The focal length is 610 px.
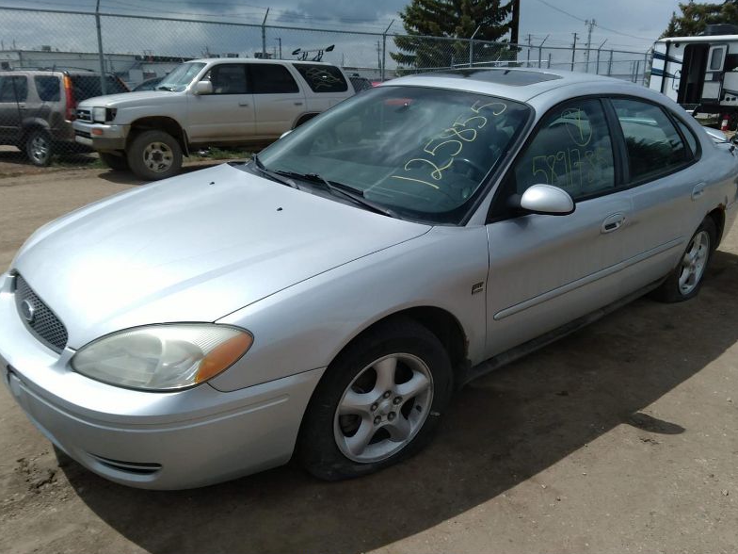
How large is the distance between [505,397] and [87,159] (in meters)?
9.82

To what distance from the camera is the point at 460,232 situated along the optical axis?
2.66 metres

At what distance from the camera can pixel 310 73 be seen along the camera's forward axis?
34.4 feet

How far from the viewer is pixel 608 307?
3679 mm

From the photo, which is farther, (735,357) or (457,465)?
(735,357)

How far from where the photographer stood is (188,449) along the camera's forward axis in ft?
6.71

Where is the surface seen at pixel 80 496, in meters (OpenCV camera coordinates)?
(-1.15, 0.87, 2.46)

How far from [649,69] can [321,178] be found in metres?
21.7

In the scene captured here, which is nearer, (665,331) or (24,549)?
(24,549)

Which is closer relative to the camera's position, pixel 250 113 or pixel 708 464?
pixel 708 464

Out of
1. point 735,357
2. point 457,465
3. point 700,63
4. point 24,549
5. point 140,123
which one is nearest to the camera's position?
point 24,549

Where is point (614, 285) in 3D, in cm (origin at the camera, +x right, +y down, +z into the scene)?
(143, 5, 355)

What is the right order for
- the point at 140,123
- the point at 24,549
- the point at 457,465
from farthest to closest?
the point at 140,123 > the point at 457,465 > the point at 24,549

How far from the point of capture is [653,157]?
12.3 feet

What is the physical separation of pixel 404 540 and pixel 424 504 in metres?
0.21

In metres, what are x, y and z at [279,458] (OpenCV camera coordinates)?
(-0.33, 0.67, 2.28)

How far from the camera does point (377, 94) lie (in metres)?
3.65

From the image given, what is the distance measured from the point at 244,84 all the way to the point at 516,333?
316 inches

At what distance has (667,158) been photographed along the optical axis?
12.8 ft

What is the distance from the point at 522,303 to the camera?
2.97m

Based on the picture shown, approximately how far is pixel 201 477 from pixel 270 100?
8.64 m

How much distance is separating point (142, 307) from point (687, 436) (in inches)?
101

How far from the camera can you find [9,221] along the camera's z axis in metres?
6.60
